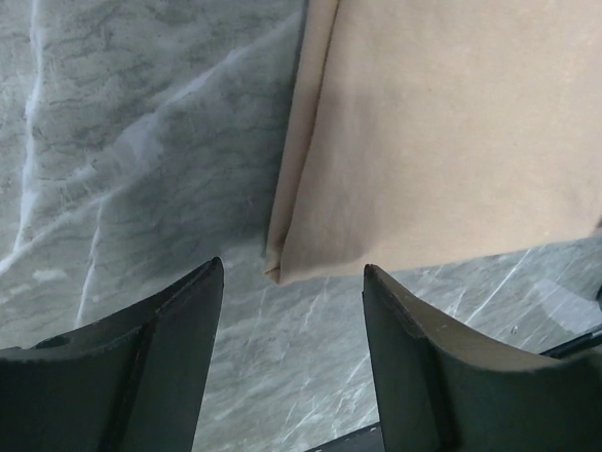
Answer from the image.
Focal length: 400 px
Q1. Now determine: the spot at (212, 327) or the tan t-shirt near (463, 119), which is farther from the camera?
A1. The tan t-shirt near (463, 119).

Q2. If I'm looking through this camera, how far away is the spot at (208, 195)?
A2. 14.0 cm.

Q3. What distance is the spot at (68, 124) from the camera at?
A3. 10.9 cm.

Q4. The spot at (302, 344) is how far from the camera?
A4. 21.9 cm.

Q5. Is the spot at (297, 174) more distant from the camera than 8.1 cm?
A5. Yes.

